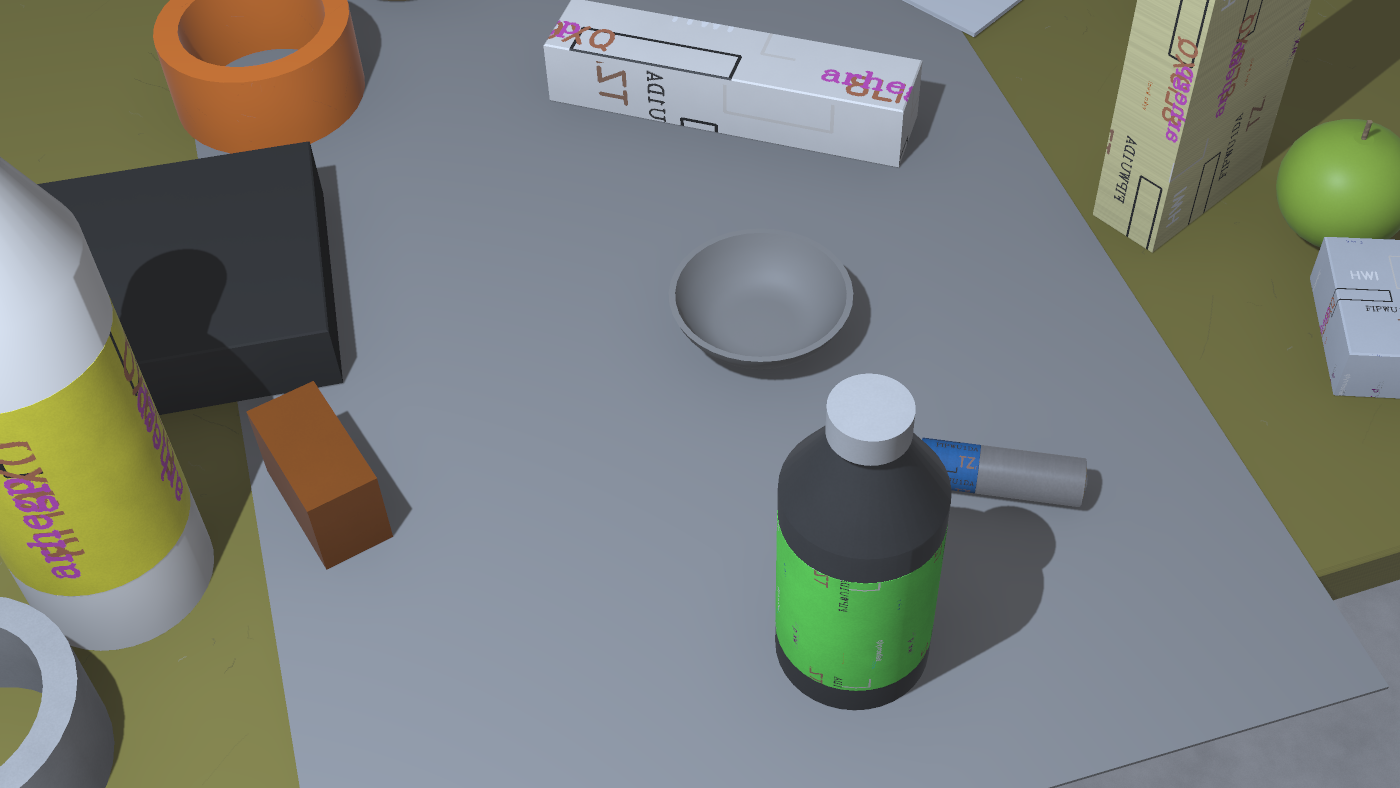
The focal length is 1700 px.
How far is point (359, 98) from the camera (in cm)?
91.2
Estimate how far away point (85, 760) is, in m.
0.635
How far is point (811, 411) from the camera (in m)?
0.765
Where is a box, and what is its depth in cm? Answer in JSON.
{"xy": [734, 81], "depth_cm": 86.0}
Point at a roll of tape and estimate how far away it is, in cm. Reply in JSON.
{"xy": [262, 92], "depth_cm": 85.8}
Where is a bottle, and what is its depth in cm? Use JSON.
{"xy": [859, 549], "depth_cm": 58.7}
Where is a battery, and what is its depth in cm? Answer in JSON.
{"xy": [1013, 472], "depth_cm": 71.6}
